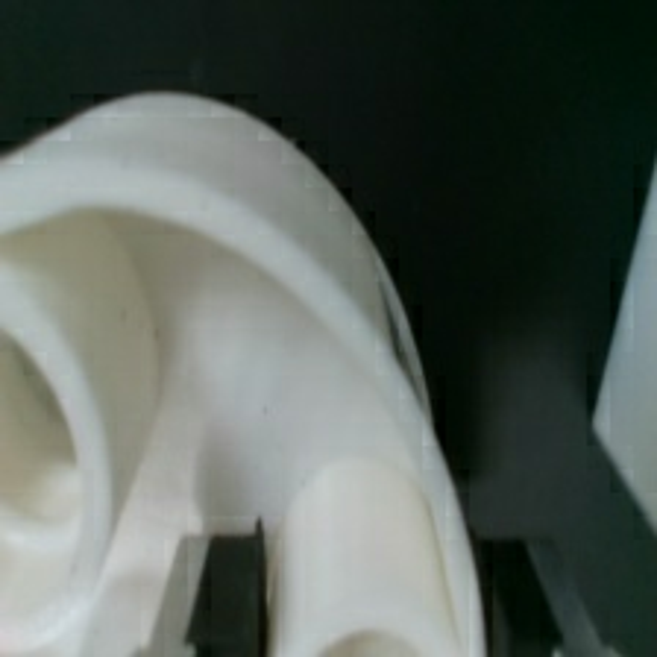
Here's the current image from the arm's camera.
In this image, the depth of the spot at [482, 347] is roughly 9cm.
In this image, the depth of the spot at [637, 115] is roughly 8cm.
In this image, the depth of the spot at [7, 112] is roughly 8cm.
In this image, the depth of the spot at [309, 65] is roughly 8cm.
In this image, the depth of the spot at [617, 174] is roughly 8cm.
In this image, the depth of the spot at [461, 467] is roughly 10cm.
The spot at [579, 233] sits 8cm from the camera.
